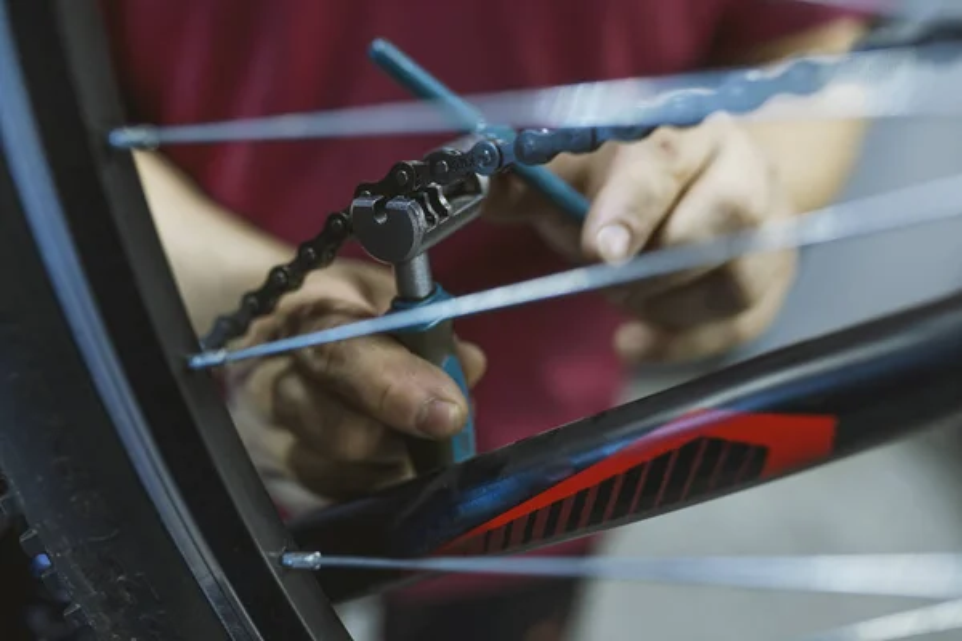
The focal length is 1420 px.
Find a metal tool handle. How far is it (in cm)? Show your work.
Position in the image: (451, 364)
Edge pixels: (435, 286), (446, 465)
Apparent size = √((446 − 435)² + (465 − 286)²) = 179 px
Real size ≈ 5.6 cm
Depth = focal length × real size / apparent size = 1420 × 5.6 / 179 = 44.4 cm
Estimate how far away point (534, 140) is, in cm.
37.3
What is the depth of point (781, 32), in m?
0.641
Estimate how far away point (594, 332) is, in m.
0.660
